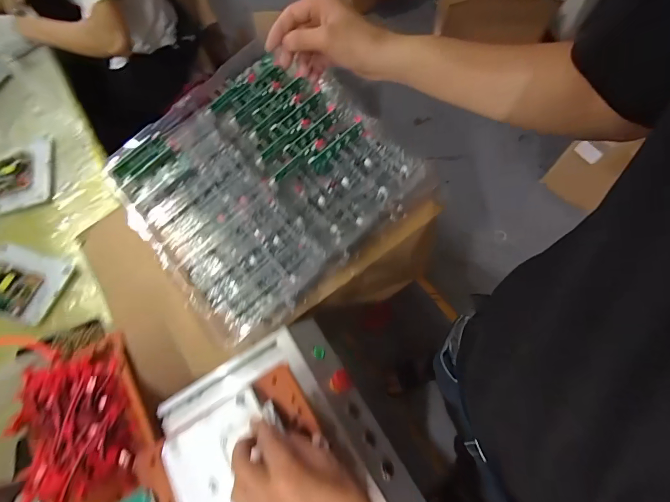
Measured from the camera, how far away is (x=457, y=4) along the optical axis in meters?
1.500

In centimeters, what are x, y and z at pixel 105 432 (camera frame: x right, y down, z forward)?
(-28.2, 22.4, 43.7)

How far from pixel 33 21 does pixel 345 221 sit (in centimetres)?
105.9

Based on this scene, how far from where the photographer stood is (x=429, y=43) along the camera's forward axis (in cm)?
38.3

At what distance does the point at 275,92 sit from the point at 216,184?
0.577 ft

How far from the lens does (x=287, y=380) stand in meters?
0.425

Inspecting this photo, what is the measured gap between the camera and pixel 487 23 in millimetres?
1565

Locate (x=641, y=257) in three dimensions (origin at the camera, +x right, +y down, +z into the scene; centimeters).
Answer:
(37.8, 0.8, 43.9)

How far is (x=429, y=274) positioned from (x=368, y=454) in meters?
1.102

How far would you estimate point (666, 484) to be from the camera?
227 millimetres

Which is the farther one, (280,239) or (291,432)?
(280,239)

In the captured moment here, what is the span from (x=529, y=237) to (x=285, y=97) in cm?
127.8

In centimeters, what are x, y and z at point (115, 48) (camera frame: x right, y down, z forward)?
(-56.5, -52.2, 91.5)

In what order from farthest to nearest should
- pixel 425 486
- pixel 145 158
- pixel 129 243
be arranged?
pixel 425 486
pixel 129 243
pixel 145 158

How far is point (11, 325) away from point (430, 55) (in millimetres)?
847

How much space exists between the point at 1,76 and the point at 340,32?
3.701 feet

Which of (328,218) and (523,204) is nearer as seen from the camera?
(328,218)

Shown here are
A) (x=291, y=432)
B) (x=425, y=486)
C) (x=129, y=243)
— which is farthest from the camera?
(x=425, y=486)

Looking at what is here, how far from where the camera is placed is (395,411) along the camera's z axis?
130.6 centimetres

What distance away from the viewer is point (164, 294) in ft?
2.236

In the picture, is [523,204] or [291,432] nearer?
[291,432]

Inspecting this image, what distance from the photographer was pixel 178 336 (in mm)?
642

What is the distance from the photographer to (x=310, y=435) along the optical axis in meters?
0.392
